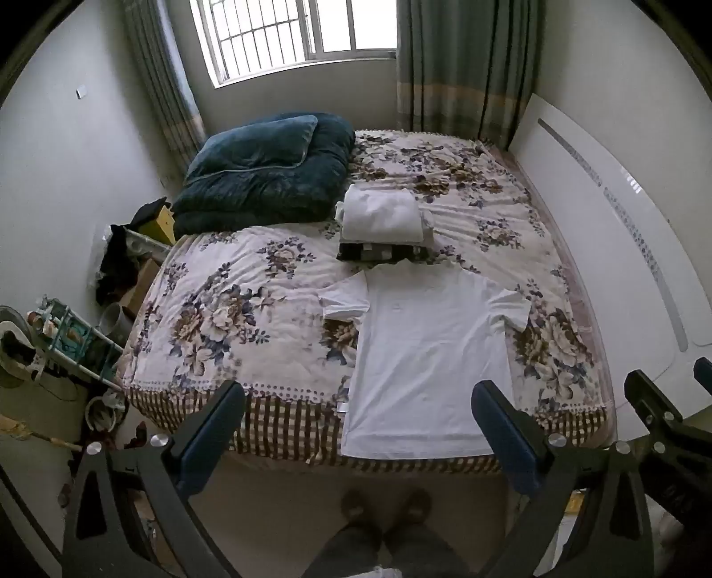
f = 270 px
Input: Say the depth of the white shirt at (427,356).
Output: The camera is separated from the white shirt at (427,356) by 62.2 cm.
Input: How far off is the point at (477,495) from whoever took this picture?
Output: The z-distance from the camera to the point at (477,495) is 72.2 cm.
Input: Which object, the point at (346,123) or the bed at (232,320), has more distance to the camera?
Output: Comparing the point at (346,123) with the bed at (232,320), the object at greater depth is the point at (346,123).
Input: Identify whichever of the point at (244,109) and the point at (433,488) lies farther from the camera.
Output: Of the point at (244,109) and the point at (433,488), the more remote from the camera is the point at (244,109).
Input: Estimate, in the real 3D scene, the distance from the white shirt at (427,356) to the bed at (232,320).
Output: Between the white shirt at (427,356) and the bed at (232,320), the distance is 53.7 cm.
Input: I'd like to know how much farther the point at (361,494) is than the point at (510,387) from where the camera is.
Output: The difference in camera distance, the point at (361,494) minus the point at (510,387), is 20.2 cm.
